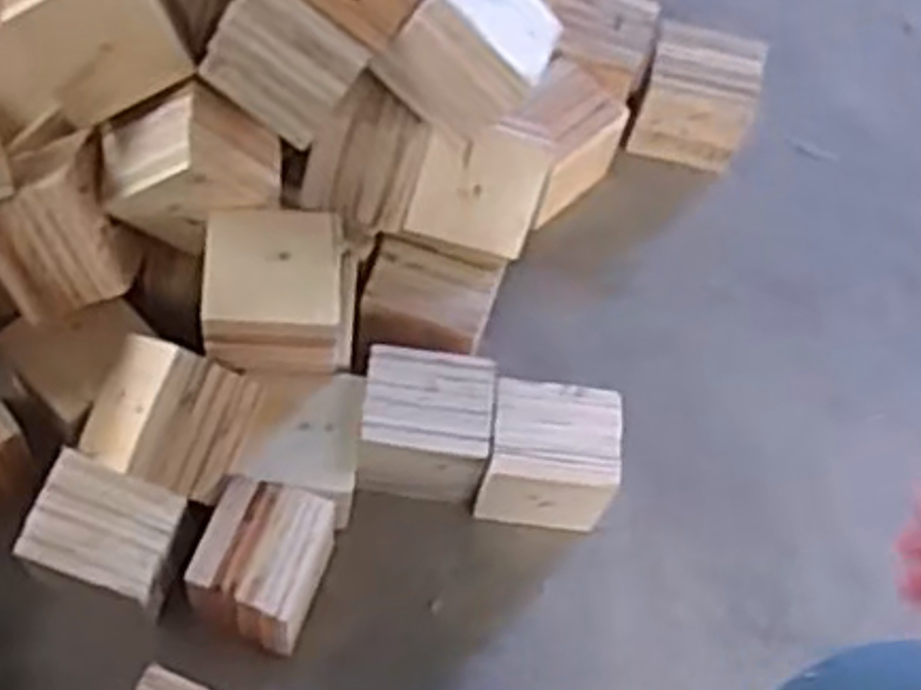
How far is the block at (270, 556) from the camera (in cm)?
90.4
